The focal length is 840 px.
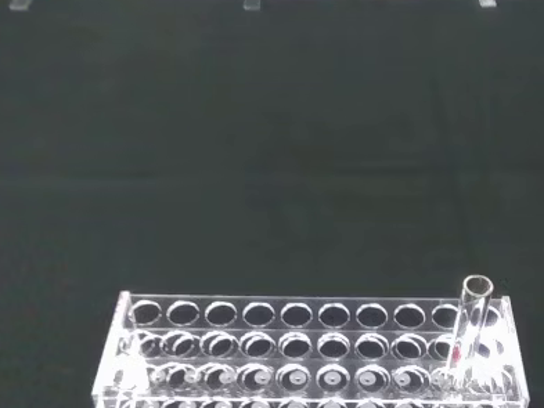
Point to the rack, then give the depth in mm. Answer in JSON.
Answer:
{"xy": [306, 386], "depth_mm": 510}

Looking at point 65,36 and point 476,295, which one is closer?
point 476,295

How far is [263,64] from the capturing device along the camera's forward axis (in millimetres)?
885

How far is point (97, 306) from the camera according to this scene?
640 mm

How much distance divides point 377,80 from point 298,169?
0.16 m

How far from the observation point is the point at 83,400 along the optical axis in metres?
0.58

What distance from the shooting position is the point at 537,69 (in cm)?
86.5

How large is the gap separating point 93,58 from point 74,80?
0.04 metres

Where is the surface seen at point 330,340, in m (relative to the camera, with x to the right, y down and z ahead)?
(0.036, 0.085, 0.521)

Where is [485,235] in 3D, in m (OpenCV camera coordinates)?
(0.175, 0.026, 0.682)

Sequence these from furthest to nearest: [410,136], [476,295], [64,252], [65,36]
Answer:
[65,36] > [410,136] > [64,252] > [476,295]

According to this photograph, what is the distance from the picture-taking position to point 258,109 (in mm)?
824

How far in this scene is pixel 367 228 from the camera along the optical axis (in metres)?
0.69

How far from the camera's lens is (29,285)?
66.0cm

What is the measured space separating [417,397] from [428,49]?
0.51 m

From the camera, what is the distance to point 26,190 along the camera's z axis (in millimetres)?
744

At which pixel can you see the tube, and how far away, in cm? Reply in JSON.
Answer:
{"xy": [474, 336], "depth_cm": 46.4}

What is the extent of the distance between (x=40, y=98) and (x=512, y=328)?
1.741 feet

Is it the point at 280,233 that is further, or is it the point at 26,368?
the point at 280,233
